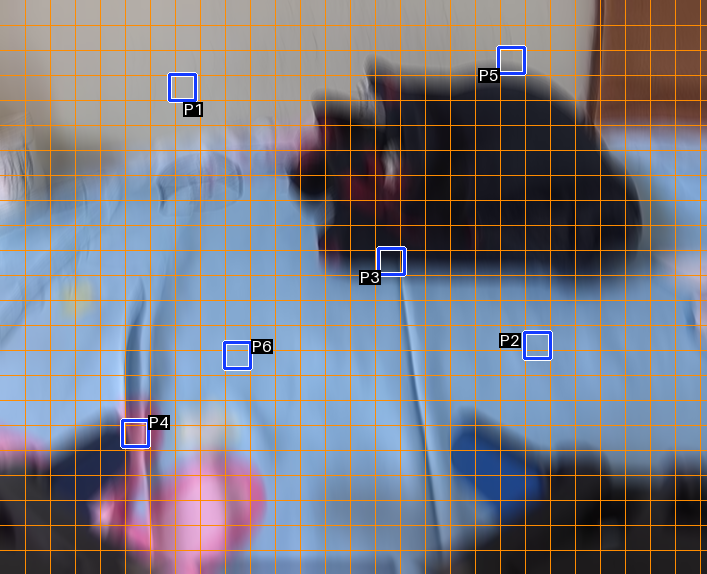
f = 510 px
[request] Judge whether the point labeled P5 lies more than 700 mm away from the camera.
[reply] no
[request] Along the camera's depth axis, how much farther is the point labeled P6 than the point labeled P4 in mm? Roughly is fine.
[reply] 41 mm.
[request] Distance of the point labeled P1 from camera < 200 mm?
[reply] no
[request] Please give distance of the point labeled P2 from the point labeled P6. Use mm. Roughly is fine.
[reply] Somewhere around 142 mm.
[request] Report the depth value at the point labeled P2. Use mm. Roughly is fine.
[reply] Maybe 229 mm.
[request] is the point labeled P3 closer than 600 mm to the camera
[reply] yes
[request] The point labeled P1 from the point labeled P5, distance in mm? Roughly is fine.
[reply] 343 mm
